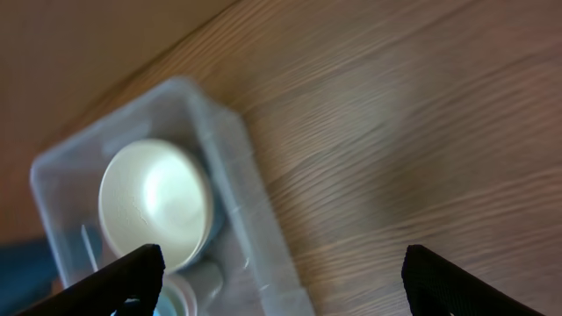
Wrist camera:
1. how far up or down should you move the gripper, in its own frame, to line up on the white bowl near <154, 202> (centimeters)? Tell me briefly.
Move the gripper 16.6 centimeters down.
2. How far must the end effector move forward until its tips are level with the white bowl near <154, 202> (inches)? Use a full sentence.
The remaining forward travel before the fingers are even with the white bowl near <154, 202> is 11.2 inches.
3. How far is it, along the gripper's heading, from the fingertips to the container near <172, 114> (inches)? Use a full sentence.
In the gripper's forward direction, the gap from the tips to the container near <172, 114> measures 10.2 inches.
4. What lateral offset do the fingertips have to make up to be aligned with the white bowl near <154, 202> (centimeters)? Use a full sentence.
Taken left-right from the claw, the white bowl near <154, 202> is located 18.6 centimeters left.
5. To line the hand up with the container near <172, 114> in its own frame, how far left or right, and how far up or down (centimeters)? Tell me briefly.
You'd move 12.9 centimeters left and 2.4 centimeters down.
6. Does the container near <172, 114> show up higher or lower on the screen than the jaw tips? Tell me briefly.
In the frame, the container near <172, 114> appears higher than the jaw tips.
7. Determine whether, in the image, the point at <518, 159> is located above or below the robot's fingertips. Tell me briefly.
In the image, the point at <518, 159> is above the robot's fingertips.
